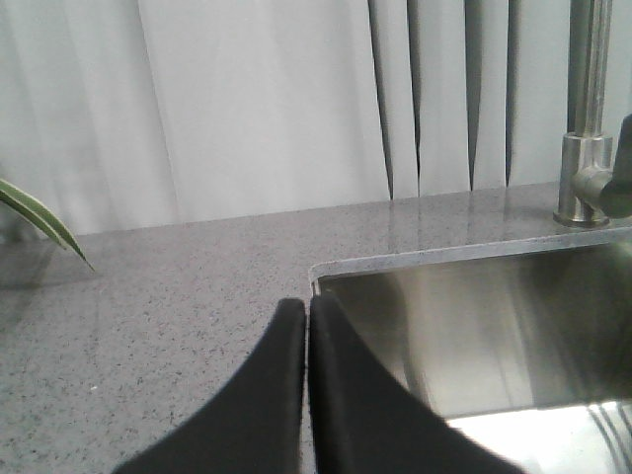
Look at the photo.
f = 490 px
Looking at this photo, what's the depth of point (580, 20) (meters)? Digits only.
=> 0.446
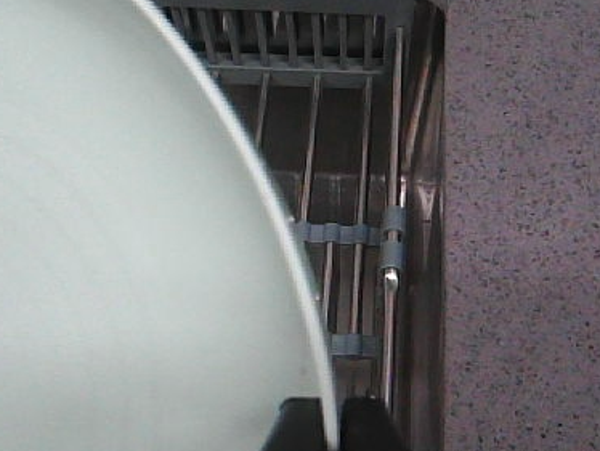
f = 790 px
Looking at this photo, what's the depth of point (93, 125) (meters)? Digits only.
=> 0.146
